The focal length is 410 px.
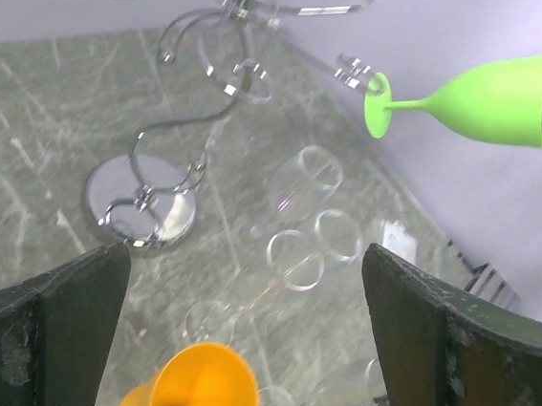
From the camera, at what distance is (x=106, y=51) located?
2.117ft

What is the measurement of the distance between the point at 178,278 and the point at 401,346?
0.437 meters

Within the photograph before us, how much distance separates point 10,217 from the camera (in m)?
0.453

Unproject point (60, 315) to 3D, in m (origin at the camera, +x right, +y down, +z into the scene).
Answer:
(-0.050, 0.027, 0.097)

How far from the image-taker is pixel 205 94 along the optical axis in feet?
2.306

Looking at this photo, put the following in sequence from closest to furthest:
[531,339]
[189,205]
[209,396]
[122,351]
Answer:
[531,339] < [209,396] < [122,351] < [189,205]

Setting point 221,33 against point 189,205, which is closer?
point 189,205

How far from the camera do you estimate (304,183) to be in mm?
707

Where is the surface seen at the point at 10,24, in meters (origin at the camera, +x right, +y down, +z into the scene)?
(-0.359, -0.246, 0.550)

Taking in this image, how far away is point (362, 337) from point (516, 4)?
57.3 centimetres

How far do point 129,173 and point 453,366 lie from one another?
509mm

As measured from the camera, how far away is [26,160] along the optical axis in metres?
0.493

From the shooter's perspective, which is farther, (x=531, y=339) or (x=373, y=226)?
(x=373, y=226)

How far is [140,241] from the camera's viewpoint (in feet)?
1.638

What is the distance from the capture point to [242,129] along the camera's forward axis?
2.304 feet

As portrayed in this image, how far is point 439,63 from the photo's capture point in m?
0.763

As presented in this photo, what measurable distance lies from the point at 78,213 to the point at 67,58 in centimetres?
26.2
